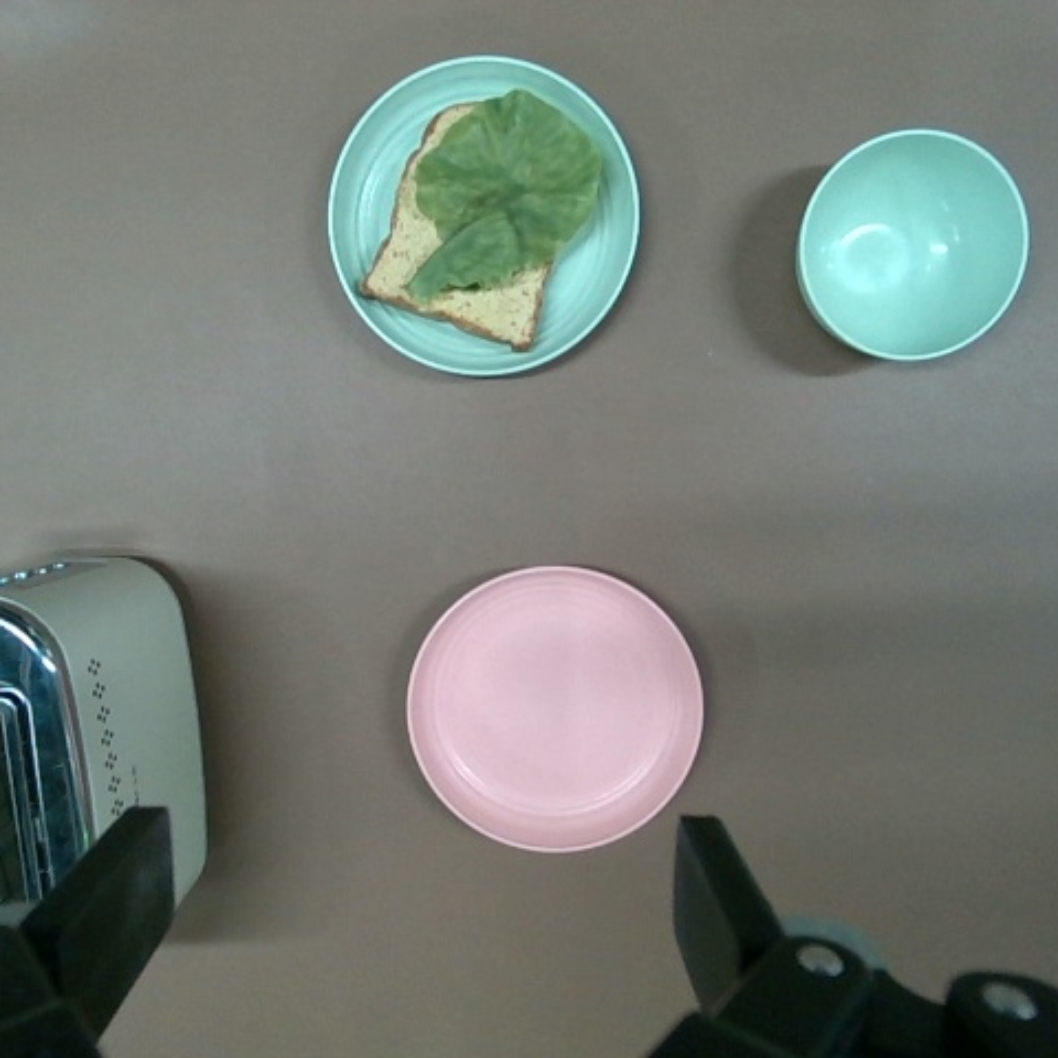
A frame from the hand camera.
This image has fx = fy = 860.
width of the green bowl?
Answer:
approx. 13.5 cm
